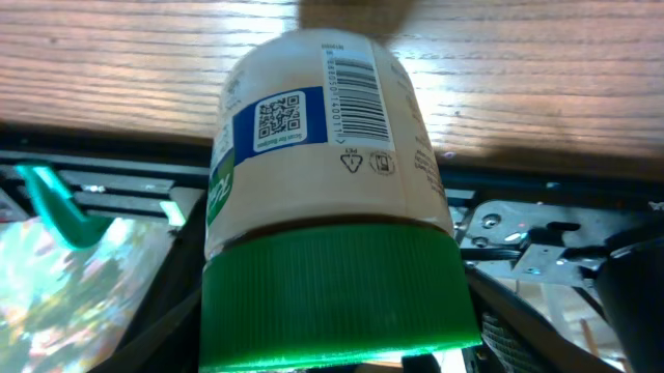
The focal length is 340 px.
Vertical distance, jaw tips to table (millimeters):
106
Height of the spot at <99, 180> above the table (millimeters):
18
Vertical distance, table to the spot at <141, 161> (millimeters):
16
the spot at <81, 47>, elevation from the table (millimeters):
0
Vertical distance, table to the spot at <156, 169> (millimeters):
17
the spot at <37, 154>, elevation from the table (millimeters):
18
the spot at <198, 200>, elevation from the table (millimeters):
23
